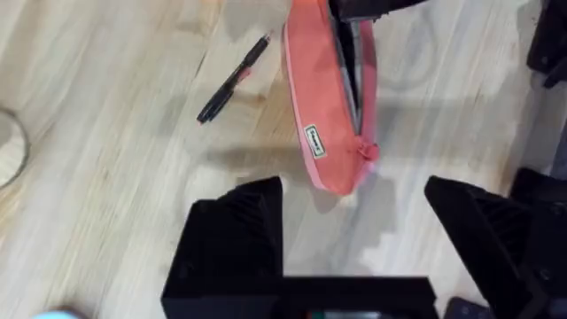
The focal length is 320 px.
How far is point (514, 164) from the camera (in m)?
0.396
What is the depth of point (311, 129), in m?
0.334
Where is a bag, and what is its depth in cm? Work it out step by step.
Position in the image: (314, 142)
Edge pixels: (292, 99), (375, 93)
Apparent span = √((375 - 292)² + (99 - 93)²) = 83 px
True span ≈ 8.3 cm
Depth = focal length · true span / apparent span = 320 · 8.3 / 83 = 32.0 cm
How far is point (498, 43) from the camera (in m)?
0.406
